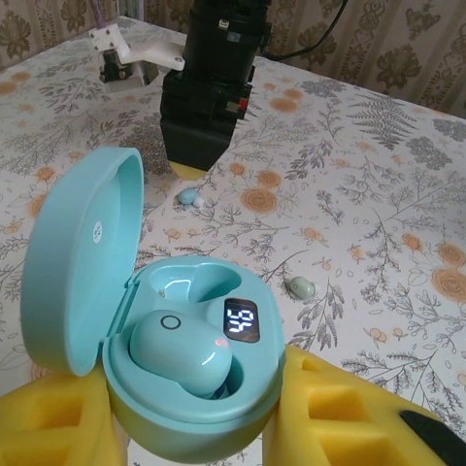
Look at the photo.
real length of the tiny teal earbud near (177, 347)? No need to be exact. 2 centimeters.
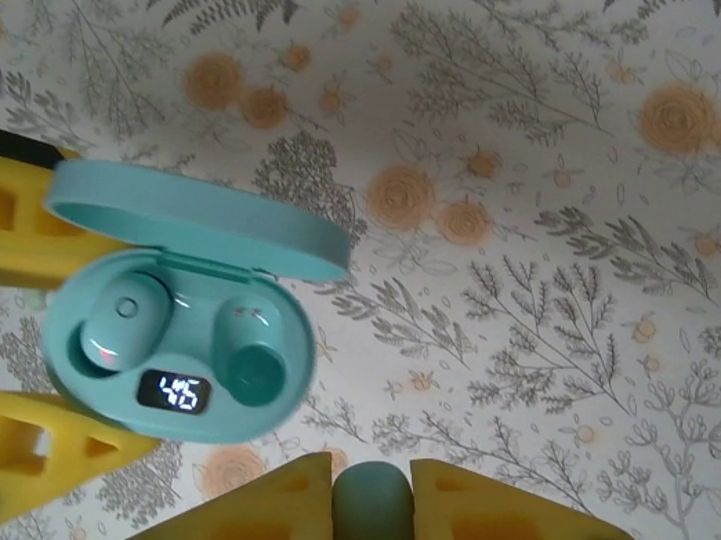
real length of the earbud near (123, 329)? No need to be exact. 2 centimeters.
